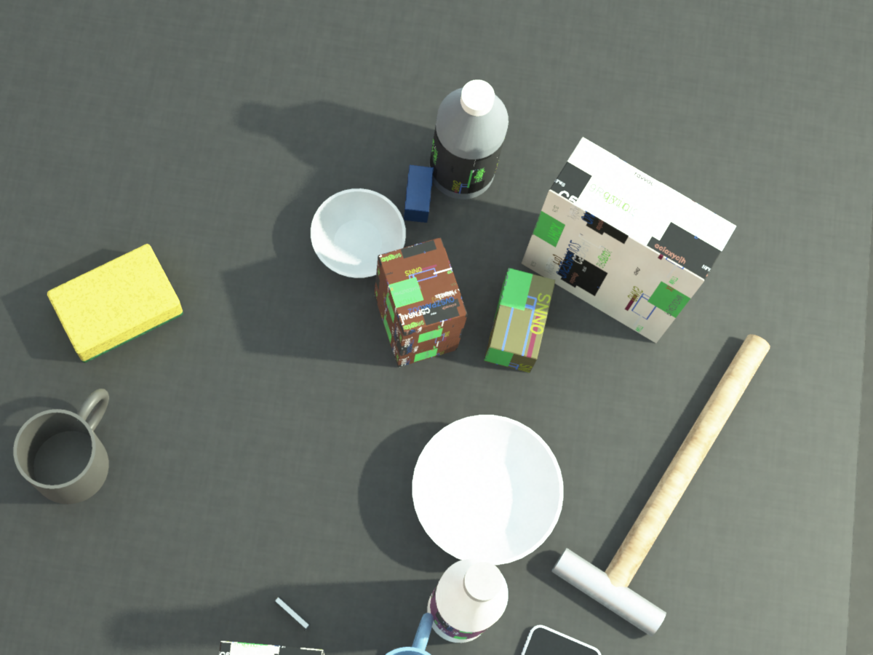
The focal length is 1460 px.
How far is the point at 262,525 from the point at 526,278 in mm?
346

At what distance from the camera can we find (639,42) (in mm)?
1552

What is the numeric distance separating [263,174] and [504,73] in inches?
10.85

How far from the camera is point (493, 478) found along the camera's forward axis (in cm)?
140.2

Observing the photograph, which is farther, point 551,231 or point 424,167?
point 424,167

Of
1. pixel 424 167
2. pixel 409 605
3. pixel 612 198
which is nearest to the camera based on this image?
pixel 612 198

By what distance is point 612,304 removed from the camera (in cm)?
143.0

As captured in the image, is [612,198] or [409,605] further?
[409,605]

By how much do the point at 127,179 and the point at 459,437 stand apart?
16.78 inches

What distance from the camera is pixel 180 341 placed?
1.42 metres

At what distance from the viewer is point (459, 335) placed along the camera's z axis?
4.551ft

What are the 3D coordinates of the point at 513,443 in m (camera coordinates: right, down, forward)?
(0.074, 0.111, 1.396)

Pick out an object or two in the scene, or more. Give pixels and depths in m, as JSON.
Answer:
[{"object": "box", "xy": [624, 241], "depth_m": 1.288}, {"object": "bowl", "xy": [356, 231], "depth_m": 1.465}]

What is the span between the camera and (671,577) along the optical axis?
4.562ft

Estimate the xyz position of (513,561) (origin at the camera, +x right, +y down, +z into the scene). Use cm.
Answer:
(7.4, 22.2, 138.5)

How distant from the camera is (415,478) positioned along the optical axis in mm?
1358

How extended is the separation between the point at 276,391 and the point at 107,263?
0.20 metres

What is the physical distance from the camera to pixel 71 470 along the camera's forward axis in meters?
1.38
